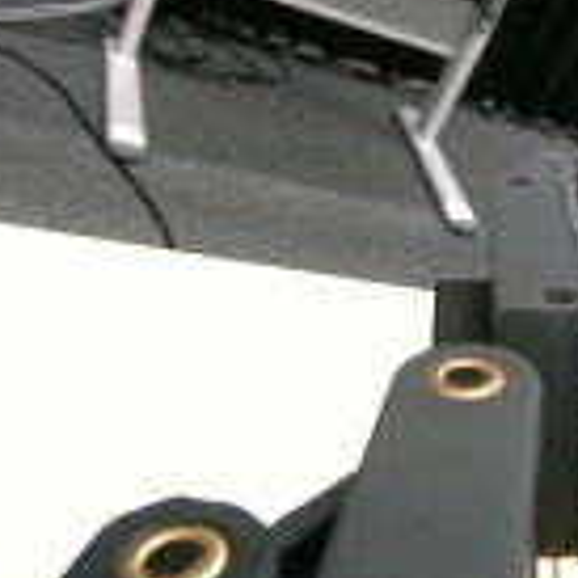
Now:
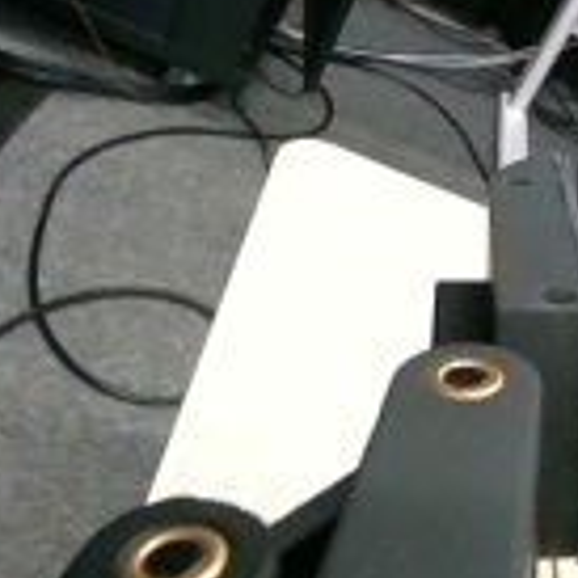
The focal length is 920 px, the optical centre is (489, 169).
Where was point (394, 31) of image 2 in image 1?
out of view
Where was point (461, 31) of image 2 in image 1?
out of view
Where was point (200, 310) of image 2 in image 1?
out of view
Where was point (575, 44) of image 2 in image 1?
out of view
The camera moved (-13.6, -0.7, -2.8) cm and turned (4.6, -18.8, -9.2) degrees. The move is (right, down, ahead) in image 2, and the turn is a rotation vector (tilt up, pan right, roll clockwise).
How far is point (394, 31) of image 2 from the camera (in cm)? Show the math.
Match in image 1: out of view, so can't triangulate
Depth by eye: about 226.3 cm
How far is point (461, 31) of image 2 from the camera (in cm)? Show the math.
Match in image 1: out of view, so can't triangulate
Depth by eye: about 240.4 cm
